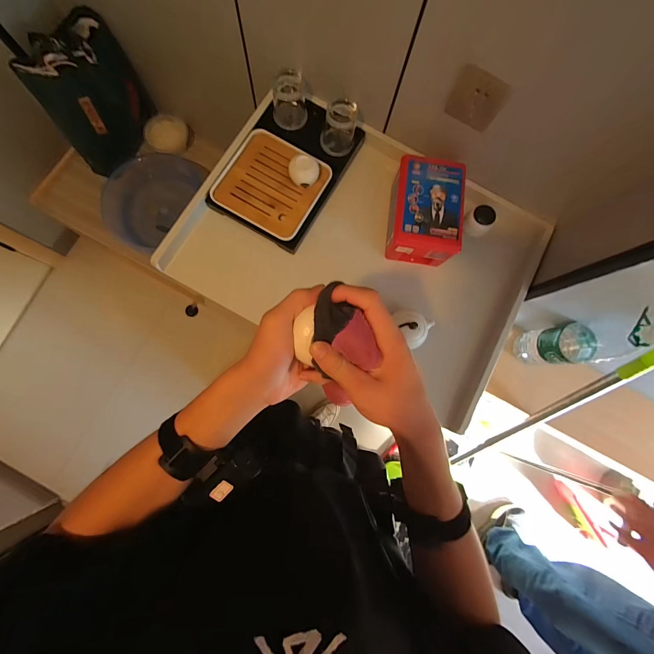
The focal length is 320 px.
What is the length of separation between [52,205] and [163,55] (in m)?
0.618

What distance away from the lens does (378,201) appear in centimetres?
73.2

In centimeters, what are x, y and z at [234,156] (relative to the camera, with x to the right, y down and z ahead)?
(-19.8, -36.6, 68.2)

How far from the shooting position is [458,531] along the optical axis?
31.6 cm

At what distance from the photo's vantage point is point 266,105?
2.272 ft

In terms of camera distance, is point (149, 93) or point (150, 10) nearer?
point (150, 10)

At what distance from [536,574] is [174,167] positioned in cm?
175.9

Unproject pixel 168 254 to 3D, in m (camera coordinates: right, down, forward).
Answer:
(-0.331, -0.150, 0.660)

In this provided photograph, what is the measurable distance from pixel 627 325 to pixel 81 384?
2.285 m

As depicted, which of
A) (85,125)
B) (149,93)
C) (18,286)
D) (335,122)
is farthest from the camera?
(18,286)

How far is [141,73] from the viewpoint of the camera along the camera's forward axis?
105.3 cm

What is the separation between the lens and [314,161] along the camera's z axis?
2.156 feet

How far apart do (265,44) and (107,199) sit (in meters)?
0.621

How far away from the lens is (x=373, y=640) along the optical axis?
0.312 m

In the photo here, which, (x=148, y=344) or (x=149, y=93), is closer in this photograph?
(x=149, y=93)

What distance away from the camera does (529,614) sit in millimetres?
1191

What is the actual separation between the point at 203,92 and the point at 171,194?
1.374 feet

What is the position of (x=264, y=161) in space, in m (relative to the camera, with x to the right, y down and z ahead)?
(-0.135, -0.355, 0.680)

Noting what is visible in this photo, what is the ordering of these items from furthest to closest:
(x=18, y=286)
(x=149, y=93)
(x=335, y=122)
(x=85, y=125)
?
(x=18, y=286) → (x=149, y=93) → (x=85, y=125) → (x=335, y=122)

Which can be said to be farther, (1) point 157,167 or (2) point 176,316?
(2) point 176,316

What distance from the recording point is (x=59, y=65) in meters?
0.793

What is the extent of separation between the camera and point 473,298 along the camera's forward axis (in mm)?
733

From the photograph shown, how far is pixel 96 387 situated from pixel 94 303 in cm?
56.0
